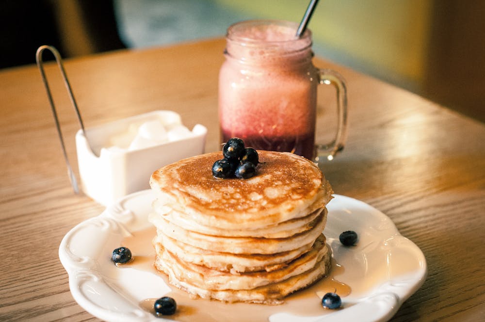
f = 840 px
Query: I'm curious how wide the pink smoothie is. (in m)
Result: 0.079
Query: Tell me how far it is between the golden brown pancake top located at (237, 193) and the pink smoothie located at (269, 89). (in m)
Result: 0.139
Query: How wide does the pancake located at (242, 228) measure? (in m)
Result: 0.113
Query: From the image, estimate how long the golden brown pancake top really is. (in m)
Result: 0.114
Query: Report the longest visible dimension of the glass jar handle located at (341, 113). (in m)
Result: 0.073
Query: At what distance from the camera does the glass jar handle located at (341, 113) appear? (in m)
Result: 0.707
